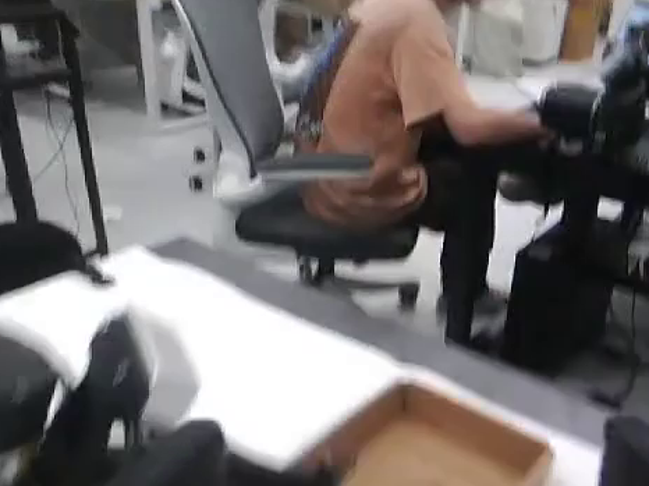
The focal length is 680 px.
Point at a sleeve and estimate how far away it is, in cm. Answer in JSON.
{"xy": [431, 82], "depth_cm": 141.3}
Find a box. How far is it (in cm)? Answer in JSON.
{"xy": [439, 476], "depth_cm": 56.2}
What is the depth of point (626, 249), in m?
2.08
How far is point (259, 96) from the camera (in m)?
1.67
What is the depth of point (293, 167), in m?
1.45
